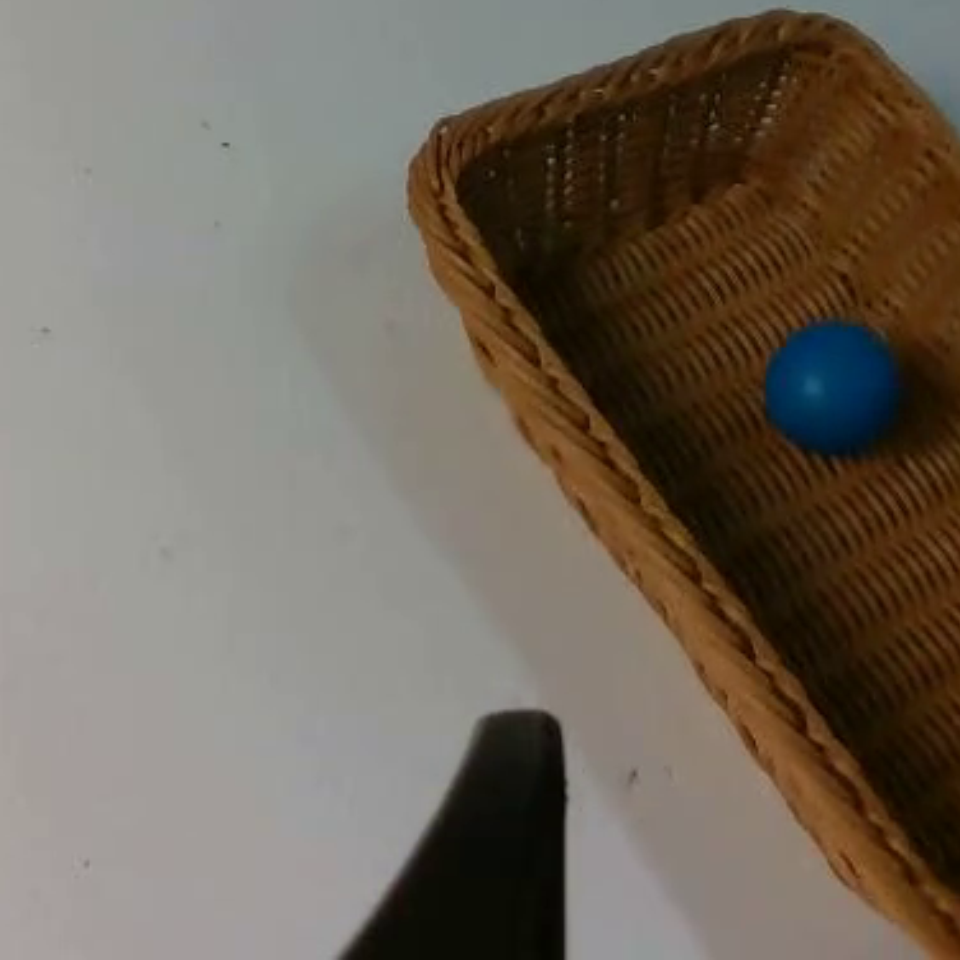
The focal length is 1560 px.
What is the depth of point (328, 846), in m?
0.426
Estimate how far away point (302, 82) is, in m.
0.574
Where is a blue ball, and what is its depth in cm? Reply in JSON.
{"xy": [833, 374], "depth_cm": 49.9}
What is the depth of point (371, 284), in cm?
53.3
